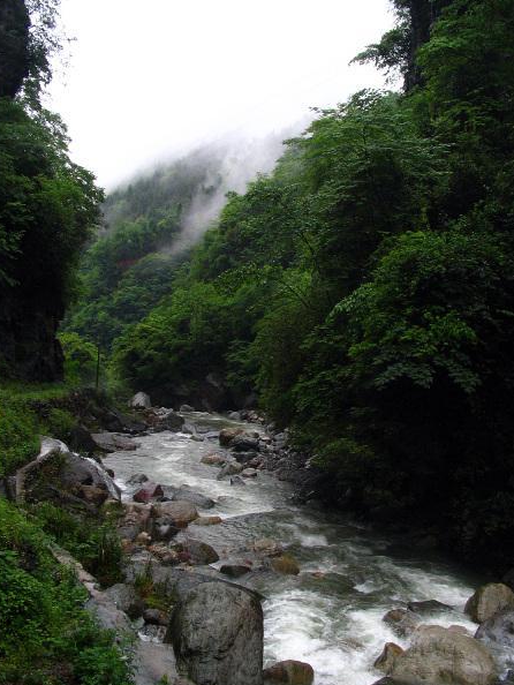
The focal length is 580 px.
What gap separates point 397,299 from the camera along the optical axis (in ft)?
35.2

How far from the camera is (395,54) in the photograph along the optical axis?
89.2 feet

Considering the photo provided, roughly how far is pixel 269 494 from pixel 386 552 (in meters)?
4.81

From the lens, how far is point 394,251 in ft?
37.0

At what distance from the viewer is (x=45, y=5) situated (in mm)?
24657

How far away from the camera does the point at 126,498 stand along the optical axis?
13.9 meters

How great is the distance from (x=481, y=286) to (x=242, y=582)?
6493 millimetres

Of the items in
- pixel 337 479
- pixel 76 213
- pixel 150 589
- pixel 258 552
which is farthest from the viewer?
pixel 76 213

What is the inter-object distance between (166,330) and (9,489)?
3632 cm

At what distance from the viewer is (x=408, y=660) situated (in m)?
6.86

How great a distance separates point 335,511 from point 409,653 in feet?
21.7

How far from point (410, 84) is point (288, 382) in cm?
1581

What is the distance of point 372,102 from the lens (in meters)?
15.7

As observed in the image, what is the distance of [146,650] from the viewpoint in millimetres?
6414

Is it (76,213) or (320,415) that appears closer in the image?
(320,415)

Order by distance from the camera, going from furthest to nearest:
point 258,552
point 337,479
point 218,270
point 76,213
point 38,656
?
point 218,270 → point 76,213 → point 337,479 → point 258,552 → point 38,656

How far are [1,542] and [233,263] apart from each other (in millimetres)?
46804

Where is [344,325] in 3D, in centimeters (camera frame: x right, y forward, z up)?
(197, 1302, 38)

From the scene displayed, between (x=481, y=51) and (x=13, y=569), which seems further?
(x=481, y=51)

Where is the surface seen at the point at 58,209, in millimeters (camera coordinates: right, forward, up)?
(-7158, 20854, 4795)

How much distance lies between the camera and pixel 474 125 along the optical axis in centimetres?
1408

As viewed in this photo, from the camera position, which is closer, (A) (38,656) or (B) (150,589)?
(A) (38,656)

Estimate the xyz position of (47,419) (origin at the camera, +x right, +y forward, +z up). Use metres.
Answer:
(-6.18, 17.12, -2.27)
